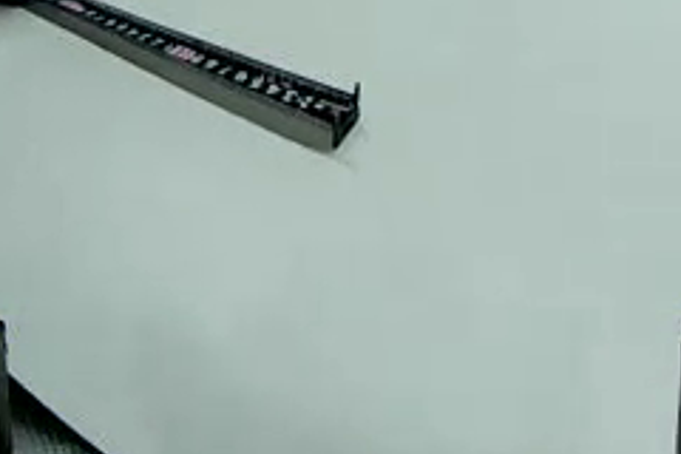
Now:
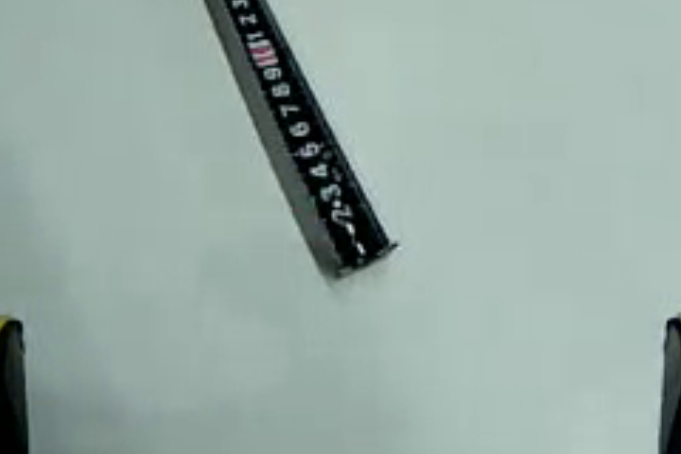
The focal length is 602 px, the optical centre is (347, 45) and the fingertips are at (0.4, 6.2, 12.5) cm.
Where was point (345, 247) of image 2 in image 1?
[328, 117]
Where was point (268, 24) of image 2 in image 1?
[173, 36]
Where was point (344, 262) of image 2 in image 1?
[330, 124]
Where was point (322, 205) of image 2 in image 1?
[290, 105]
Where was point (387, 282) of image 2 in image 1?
[371, 134]
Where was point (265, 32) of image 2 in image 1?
[174, 42]
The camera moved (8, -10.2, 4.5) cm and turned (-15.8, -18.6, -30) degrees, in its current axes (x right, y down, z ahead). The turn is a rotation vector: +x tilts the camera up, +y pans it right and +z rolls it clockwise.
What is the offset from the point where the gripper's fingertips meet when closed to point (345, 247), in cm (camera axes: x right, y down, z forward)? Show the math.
Same point in image 1: (328, 117)
Lens distortion: small
Without the rotation = (328, 117) rotated by (15.8, 18.6, 30) degrees = (530, -12)
Disparity in y = -12 - 247 = -259 px
Pixels from centre = -12 - 45 = -57 px
Depth = (focal length · move down - pixels from centre · move ahead) / disparity = (602 · (-10.2) - (-57) · 4.5) / (-259) = (-6140.4 - (-256.5)) / (-259) = -5883.9 / (-259) = 22.7 cm
Right of the camera ≈ -0.1 cm
Down from the camera ≈ 7.9 cm
Offset = (right, down, depth) - fingertips = (-0.1, 7.9, 22.7) - (0.4, 6.2, 12.5) = (-0.5, 1.7, 10.2) cm
Between the fingers? no
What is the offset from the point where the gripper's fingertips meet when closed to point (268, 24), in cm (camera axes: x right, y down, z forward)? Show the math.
Same point in image 1: (173, 36)
Lens distortion: small
Without the rotation = (173, 36) rotated by (15.8, 18.6, 30) degrees = (434, -164)
Disparity in y = -164 - 24 = -188 px
Pixels from centre = -164 - 45 = -209 px
Depth = (focal length · move down - pixels from centre · move ahead) / disparity = (602 · (-10.2) - (-209) · 4.5) / (-188) = (-6140.4 - (-940.5)) / (-188) = -5199.9 / (-188) = 27.7 cm
Right of the camera = (x - centre x) · depth / focal length = (268 - 347) · 27.7 / 602 = -3.6 cm
Down from the camera = (y - centre y) · depth / focal length = (24 - 45) · 27.7 / 602 = -1.0 cm
Offset = (right, down, depth) - fingertips = (-3.6, -1.0, 27.7) - (0.4, 6.2, 12.5) = (-4.0, -7.2, 15.2) cm
Between the fingers? no
